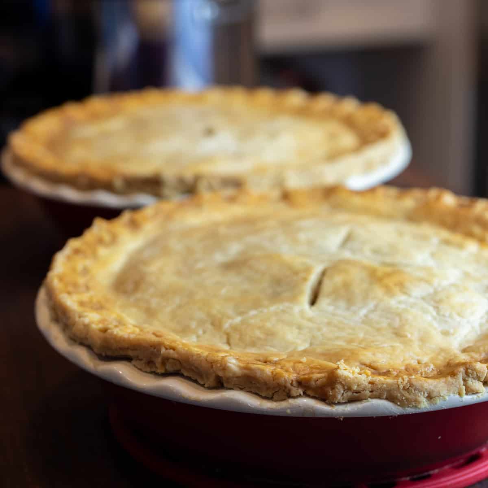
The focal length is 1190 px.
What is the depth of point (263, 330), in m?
0.549
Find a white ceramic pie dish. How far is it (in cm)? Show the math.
Position in the image: (148, 199)
Edge pixels: (16, 184), (405, 166)
Size in the image = √((405 − 16)² + (184 − 166)²) = 389 px
True size ≈ 24.3 cm
Distance = focal length × true size ÷ size in the image = 1190 × 24.3 ÷ 389 = 74.3 cm
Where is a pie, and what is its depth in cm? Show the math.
Position in the image: (207, 140)
Edge pixels: (7, 146), (403, 134)
Size in the image = √((403 − 7)² + (146 − 134)²) = 396 px
True size ≈ 27.2 cm
Distance = focal length × true size ÷ size in the image = 1190 × 27.2 ÷ 396 = 81.7 cm
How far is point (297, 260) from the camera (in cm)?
59.6
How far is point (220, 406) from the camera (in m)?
0.509
